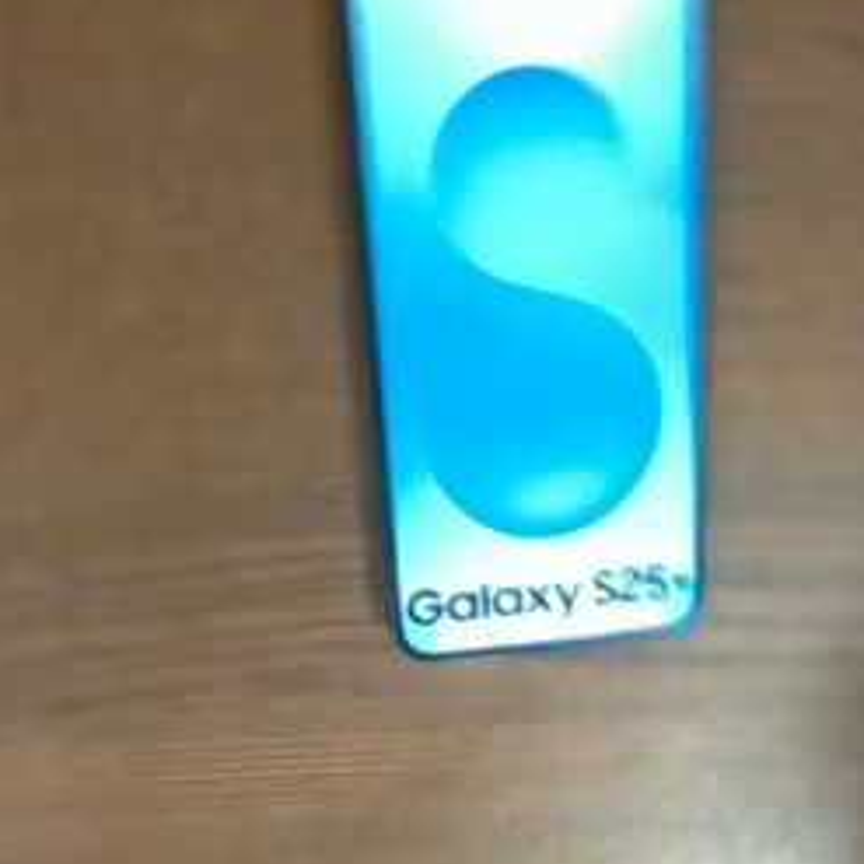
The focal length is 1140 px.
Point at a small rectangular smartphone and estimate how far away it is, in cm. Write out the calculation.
Pixel: (519, 22)
Edge pixels: (372, 292), (701, 292)
Apparent size = 701 - 372 = 329 px
Real size ~ 7.5 cm
Depth = focal length * real size / apparent size = 1140 * 7.5 / 329 = 26.0 cm
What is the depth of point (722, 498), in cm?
28.4
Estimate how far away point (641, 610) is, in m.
0.279
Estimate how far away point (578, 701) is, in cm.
29.1
